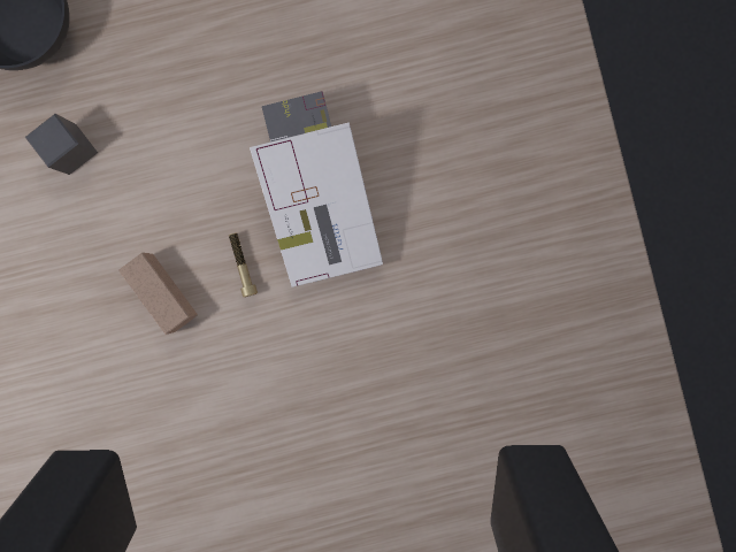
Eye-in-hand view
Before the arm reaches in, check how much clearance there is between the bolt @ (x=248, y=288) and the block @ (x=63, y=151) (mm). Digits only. 130
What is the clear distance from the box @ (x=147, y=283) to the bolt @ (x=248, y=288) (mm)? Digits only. 41
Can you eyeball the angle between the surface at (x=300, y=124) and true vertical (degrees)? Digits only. 90
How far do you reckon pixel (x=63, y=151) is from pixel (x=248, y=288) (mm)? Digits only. 176
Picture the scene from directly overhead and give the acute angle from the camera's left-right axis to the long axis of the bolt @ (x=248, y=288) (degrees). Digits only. 74
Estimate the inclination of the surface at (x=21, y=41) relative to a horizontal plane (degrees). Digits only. 0
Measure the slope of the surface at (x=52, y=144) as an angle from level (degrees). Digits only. 0
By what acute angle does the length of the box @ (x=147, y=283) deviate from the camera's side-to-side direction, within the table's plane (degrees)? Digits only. 53
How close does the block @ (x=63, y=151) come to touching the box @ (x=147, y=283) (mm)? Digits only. 94
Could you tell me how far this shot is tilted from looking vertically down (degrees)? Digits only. 1
